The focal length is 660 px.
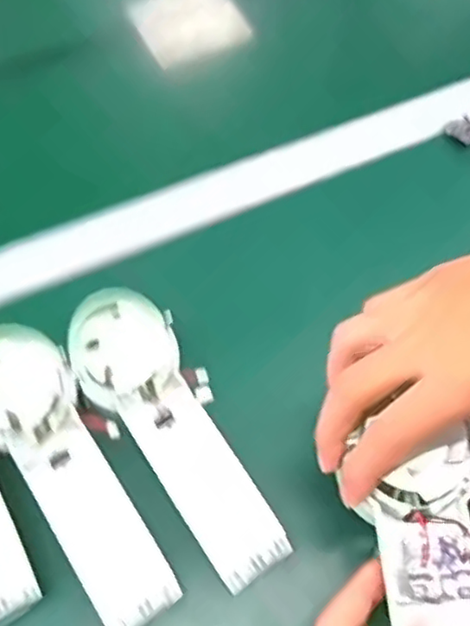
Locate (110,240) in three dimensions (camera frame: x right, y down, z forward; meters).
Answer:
(-0.092, -0.054, 0.480)

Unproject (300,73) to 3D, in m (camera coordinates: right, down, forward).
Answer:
(0.094, -0.346, 0.939)

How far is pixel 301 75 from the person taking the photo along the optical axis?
36.98 inches

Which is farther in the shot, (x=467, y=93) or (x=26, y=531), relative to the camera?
(x=467, y=93)

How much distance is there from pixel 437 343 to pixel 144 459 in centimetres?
18.1

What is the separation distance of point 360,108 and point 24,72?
552mm

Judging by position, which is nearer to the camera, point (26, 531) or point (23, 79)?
point (26, 531)

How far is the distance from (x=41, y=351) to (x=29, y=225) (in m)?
0.177

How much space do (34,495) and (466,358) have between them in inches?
9.55

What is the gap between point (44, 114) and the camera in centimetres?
54.3

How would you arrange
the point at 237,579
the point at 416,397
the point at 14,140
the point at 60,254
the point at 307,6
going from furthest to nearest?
the point at 307,6
the point at 14,140
the point at 60,254
the point at 237,579
the point at 416,397

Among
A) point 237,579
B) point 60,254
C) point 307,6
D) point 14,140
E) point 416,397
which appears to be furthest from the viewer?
point 307,6

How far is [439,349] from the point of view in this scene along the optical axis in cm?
29.1

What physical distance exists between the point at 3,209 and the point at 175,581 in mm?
317

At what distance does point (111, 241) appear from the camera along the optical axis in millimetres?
479

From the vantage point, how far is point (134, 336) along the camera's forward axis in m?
0.395

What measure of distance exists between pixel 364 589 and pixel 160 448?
0.137 metres

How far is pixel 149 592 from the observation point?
1.164 ft

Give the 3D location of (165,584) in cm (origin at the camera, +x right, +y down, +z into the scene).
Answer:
(-3.8, 14.6, 35.8)

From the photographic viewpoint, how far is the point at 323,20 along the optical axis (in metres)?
0.888

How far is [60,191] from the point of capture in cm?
54.6

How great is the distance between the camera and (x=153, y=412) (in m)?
0.392

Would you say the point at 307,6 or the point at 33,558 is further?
the point at 307,6
